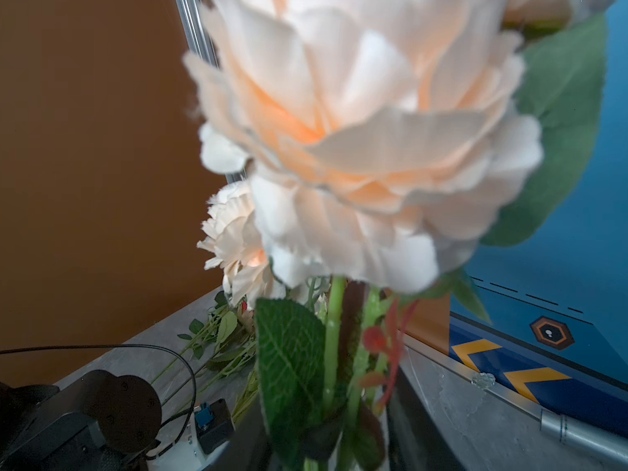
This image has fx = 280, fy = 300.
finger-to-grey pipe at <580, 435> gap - 43.9 cm
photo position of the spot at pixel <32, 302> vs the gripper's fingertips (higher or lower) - higher
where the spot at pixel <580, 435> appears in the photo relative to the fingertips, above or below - below
